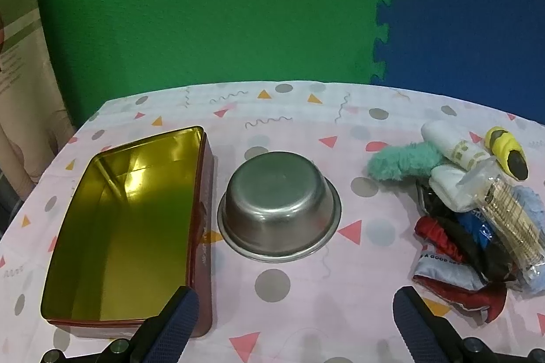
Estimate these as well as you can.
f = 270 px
1. width of the metal bowl located at (279,209)?
around 0.112 m
2. So how far is the fuzzy teal cloth located at (415,159) from the metal bowl located at (279,209)?
around 0.151 m
3. Which is closer: the gold metal tray located at (138,217), the metal bowl located at (279,209)?
the metal bowl
